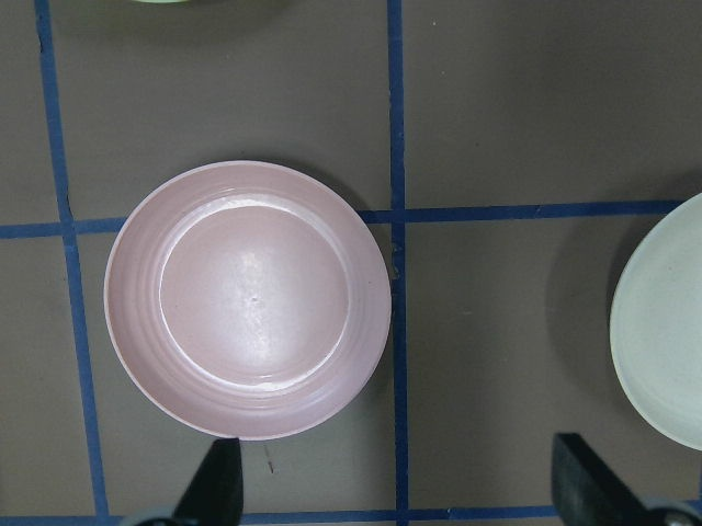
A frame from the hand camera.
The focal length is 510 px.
| the pink plate at pixel (247, 287) width, estimated (cm) | 21 |
| the pink plate at pixel (247, 287) camera range (cm) | 38 |
| dist the white plate at pixel (656, 306) to the pink plate at pixel (247, 287) (cm) | 30 |
